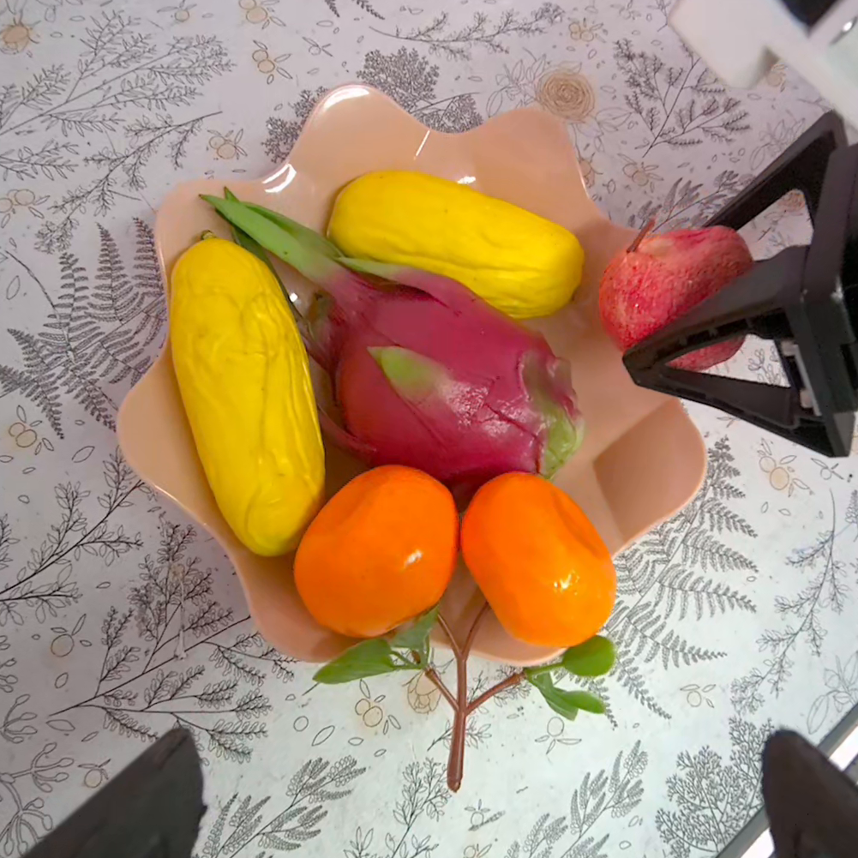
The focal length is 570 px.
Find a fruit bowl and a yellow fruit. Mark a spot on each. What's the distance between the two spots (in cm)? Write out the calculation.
Fruit bowl: at (633, 477), depth ~ 26.6 cm
Yellow fruit: at (416, 219), depth ~ 25.5 cm
Difference in the image plane ~ 14.6 cm
Depth difference = 26.6 - 25.5 = 1.1 cm
Distance = sqrt(difference in the image plane**2 + depth difference**2) = sqrt(14.6**2 + 1.1**2) = 14.6 cm
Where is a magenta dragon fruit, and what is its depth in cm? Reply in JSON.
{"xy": [450, 383], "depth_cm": 21.9}
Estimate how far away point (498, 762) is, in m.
0.269
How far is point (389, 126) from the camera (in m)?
0.281
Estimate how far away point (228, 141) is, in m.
0.327
